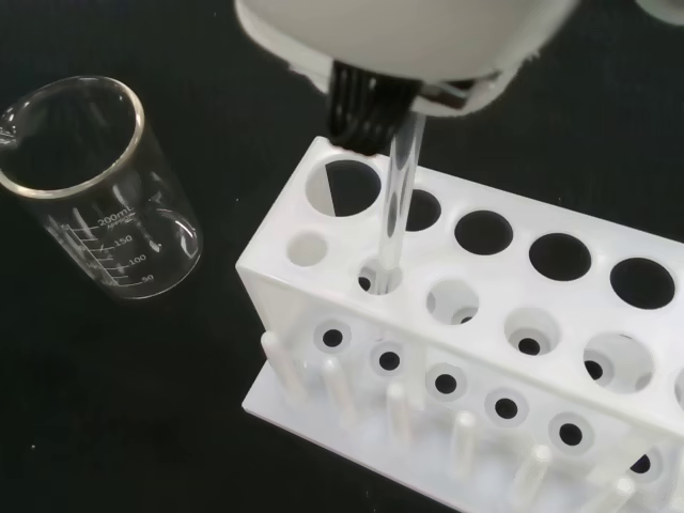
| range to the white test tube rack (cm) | 22.2 |
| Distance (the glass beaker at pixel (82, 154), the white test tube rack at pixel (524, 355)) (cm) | 23.5 |
